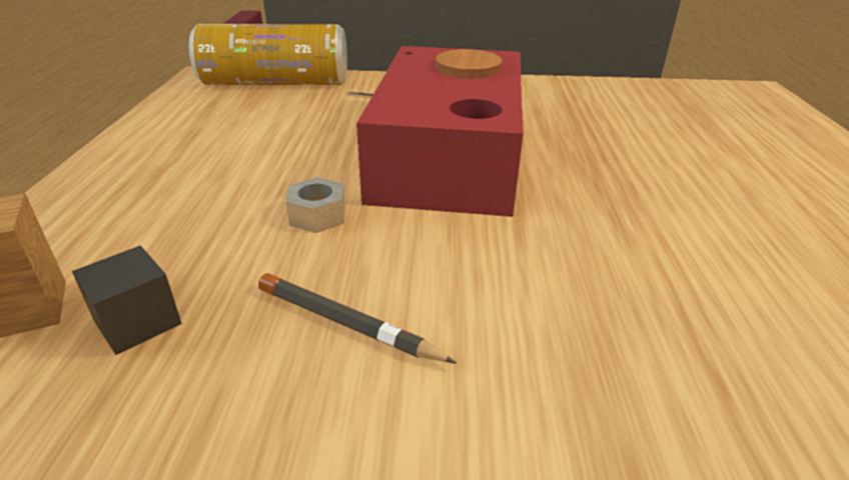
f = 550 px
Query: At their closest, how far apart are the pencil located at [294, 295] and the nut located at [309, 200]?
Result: 4.8 centimetres
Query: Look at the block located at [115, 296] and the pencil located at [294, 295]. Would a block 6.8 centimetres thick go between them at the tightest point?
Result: no
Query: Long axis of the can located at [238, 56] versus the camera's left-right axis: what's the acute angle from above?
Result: 2 degrees
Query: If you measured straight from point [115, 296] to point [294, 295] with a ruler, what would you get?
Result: 7.4 centimetres
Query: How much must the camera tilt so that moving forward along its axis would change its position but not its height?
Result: 35 degrees
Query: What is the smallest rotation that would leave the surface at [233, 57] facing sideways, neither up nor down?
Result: 12 degrees
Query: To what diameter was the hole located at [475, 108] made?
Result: 3.2 centimetres
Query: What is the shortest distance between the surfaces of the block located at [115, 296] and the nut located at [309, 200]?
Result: 8.1 centimetres
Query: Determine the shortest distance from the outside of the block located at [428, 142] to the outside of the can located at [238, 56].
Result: 7.2 centimetres
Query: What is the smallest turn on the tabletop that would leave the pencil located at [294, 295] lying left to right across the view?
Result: 30 degrees
